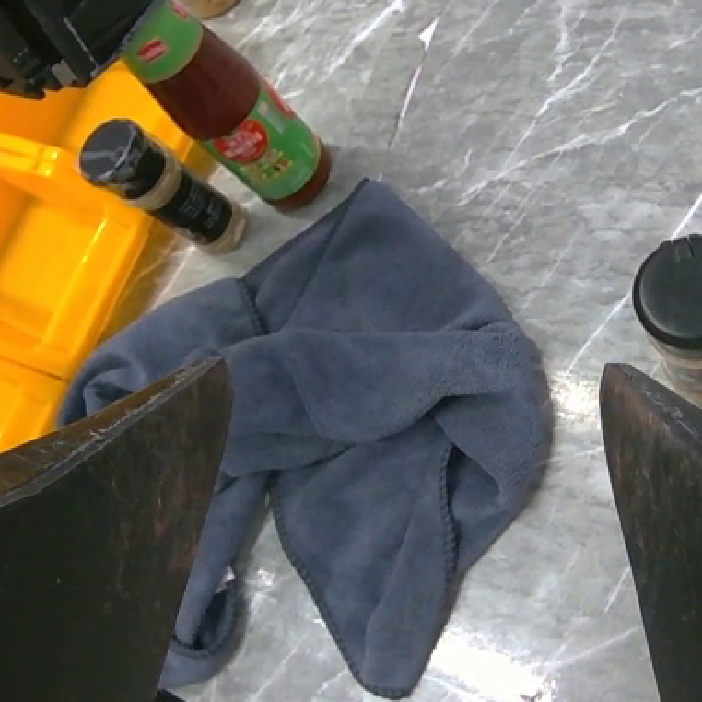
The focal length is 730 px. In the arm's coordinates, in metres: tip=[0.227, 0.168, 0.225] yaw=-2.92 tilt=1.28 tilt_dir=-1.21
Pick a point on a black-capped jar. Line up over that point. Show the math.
Black-capped jar: pixel (693, 297)
Going straight down, the gripper lands at: (618, 490)
Error right in the picture ≈ 0.049 m
Error up in the picture ≈ 0.050 m
Picture right, in the arm's axes = (cos(yaw), sin(yaw)) = (cos(-2.92), sin(-2.92)) = (-0.976, -0.220)
Picture up, in the arm's axes = (-sin(yaw), cos(yaw)) = (0.220, -0.976)
Move = error right * picture right + error up * picture up = 0.049 * (-0.976, -0.220) + 0.050 * (0.220, -0.976) = (-0.037, -0.060) m
Goal = tip + move = (0.227, 0.168) + (-0.037, -0.060) = (0.190, 0.108) m
Distance to move = sqrt((-0.037)^2 + (-0.060)^2) = 0.070 m
Lined up before moving (within 0.02 m)? 0.070 >= 0.02, so no
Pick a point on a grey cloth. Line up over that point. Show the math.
Grey cloth: pixel (391, 422)
Going straight down, the gripper lands at: (618, 490)
Error right in the picture ≈ -0.101 m
Error up in the picture ≈ 0.032 m
Picture right, in the arm's axes = (cos(yaw), sin(yaw)) = (cos(-2.92), sin(-2.92)) = (-0.976, -0.220)
Picture up, in the arm's axes = (-sin(yaw), cos(yaw)) = (0.220, -0.976)
Move = error right * picture right + error up * picture up = -0.101 * (-0.976, -0.220) + 0.032 * (0.220, -0.976) = (0.106, -0.009) m
Goal = tip + move = (0.227, 0.168) + (0.106, -0.009) = (0.333, 0.159) m
Distance to move = sqrt(0.106^2 + (-0.009)^2) = 0.106 m
Lined up before moving (within 0.02 m)? 0.106 >= 0.02, so no
